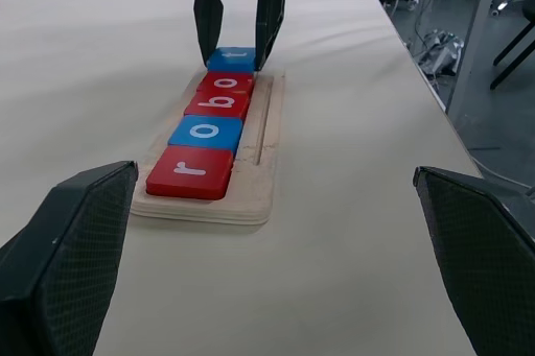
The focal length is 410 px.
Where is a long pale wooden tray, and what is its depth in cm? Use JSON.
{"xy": [246, 205], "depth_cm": 16.0}
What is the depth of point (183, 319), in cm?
12.1
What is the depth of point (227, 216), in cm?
16.1
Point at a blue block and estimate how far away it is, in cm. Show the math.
Pixel: (204, 132)
Edge pixels: (177, 127), (240, 136)
Apparent size = sqrt((240 - 177)^2 + (136 - 127)^2) = 64 px
Physical size ≈ 3.2 cm
Depth = focal length * physical size / apparent size = 410 * 3.2 / 64 = 20.5 cm
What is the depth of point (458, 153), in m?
0.20
